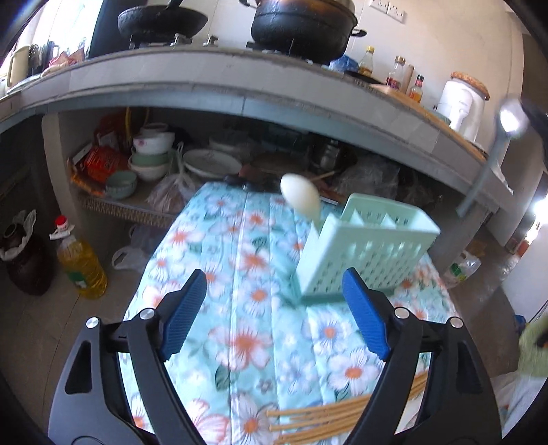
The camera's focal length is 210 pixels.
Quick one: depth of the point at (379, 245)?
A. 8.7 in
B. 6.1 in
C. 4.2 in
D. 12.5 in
A. 8.7 in
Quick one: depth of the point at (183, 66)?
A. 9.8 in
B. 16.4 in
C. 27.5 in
A. 9.8 in
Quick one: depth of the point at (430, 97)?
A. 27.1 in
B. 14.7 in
A. 27.1 in
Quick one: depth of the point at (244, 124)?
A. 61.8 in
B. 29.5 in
B. 29.5 in
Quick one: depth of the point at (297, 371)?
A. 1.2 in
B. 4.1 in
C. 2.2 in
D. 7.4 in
D. 7.4 in
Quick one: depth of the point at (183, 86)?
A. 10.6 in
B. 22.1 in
A. 10.6 in
